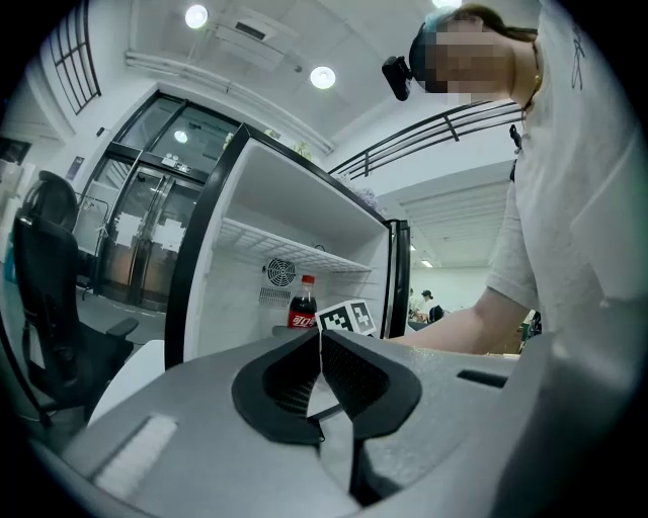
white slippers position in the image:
White slippers not visible
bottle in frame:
Yep
